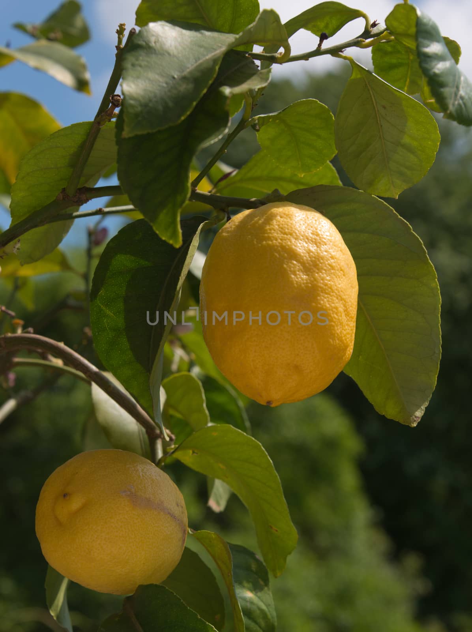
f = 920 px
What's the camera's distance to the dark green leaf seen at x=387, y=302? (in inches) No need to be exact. roughly 17 inches
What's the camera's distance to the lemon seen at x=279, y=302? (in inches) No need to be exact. roughly 15 inches
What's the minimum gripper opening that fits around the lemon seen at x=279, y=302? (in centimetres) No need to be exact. roughly 7 centimetres
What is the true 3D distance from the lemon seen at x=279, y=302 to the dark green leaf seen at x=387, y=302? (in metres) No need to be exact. roughly 0.08 metres
